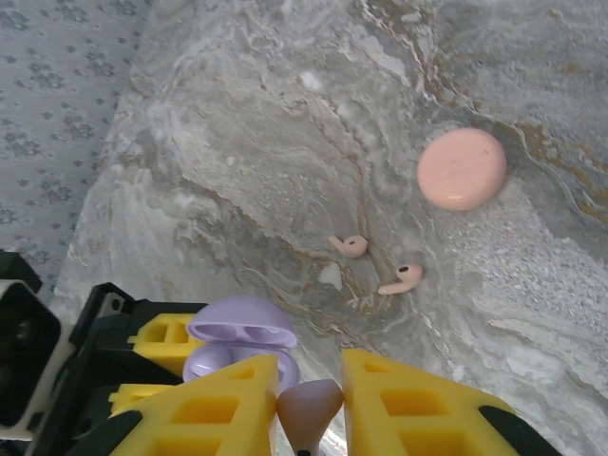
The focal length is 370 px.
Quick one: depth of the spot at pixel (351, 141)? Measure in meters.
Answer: 0.289 meters from the camera.
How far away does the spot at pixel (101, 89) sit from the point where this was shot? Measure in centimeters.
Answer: Roughly 64.9 centimeters from the viewpoint.
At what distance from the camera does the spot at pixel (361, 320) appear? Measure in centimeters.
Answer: About 24.9 centimeters from the camera.
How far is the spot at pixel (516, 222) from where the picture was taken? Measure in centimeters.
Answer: I'd say 20.3 centimeters.
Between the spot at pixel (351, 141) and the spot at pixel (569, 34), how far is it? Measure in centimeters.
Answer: About 14.5 centimeters.
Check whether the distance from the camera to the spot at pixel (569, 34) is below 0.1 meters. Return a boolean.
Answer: false
